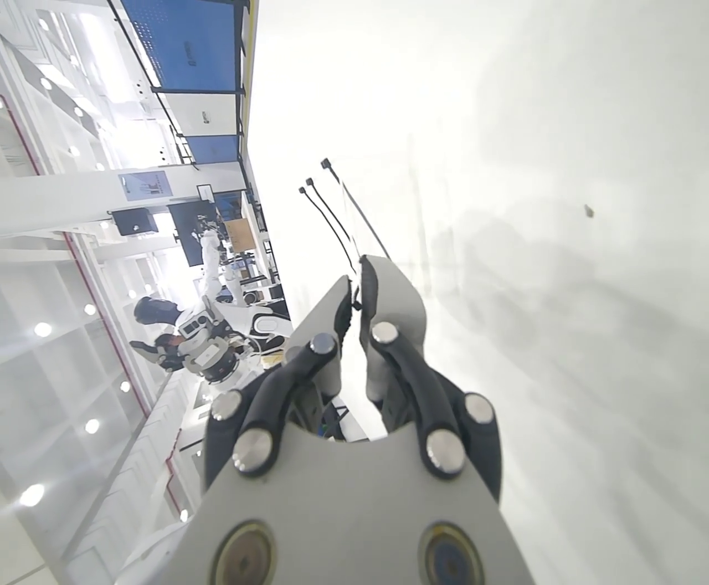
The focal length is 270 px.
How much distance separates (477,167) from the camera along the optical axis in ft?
0.370

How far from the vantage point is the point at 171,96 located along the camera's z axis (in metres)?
3.062

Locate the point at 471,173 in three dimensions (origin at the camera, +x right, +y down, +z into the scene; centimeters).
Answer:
(5.3, -5.0, 11.6)

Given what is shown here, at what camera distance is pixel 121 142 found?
4.601 metres

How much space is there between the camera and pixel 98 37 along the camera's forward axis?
402.5 cm

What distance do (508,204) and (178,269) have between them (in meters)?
6.730

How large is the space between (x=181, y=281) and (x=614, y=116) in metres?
6.781

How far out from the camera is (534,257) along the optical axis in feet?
0.335

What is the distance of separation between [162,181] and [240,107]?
201.4cm

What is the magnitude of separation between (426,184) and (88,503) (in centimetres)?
578.7

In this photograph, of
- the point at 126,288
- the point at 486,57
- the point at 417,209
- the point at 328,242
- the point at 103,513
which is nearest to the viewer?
the point at 486,57

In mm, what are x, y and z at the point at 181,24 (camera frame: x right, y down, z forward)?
(-1640, -2361, 2259)

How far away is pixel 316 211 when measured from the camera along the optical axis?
1.050 ft

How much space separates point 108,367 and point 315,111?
664.0cm

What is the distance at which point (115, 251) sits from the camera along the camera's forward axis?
4866mm

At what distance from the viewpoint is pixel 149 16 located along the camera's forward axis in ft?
6.932

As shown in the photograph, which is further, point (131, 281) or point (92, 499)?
point (131, 281)

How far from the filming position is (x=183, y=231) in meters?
4.305

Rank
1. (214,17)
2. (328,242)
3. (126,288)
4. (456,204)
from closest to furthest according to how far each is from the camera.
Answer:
1. (456,204)
2. (328,242)
3. (214,17)
4. (126,288)

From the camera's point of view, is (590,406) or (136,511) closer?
(590,406)

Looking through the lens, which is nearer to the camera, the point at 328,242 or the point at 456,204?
the point at 456,204

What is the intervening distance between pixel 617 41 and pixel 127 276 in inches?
293.50

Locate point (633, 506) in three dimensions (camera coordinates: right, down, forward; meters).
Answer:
(0.106, 0.087, 0.095)
